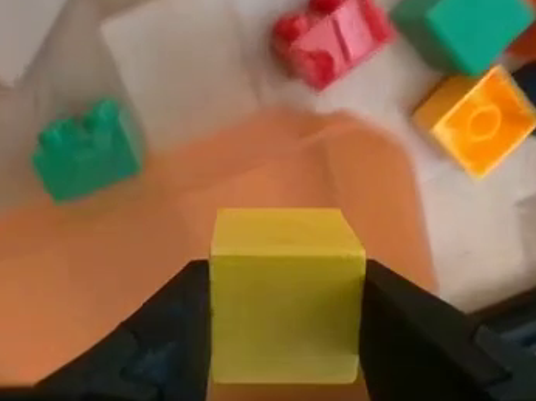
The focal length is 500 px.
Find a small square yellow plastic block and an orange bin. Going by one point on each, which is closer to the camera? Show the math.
Small square yellow plastic block: at (288, 254), depth ≈ 9.3 cm
Orange bin: at (13, 294), depth ≈ 21.5 cm
Comparison: 9.3 < 21.5
Answer: small square yellow plastic block
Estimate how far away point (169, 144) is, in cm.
20.0
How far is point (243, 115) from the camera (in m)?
0.20
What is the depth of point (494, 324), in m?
0.24
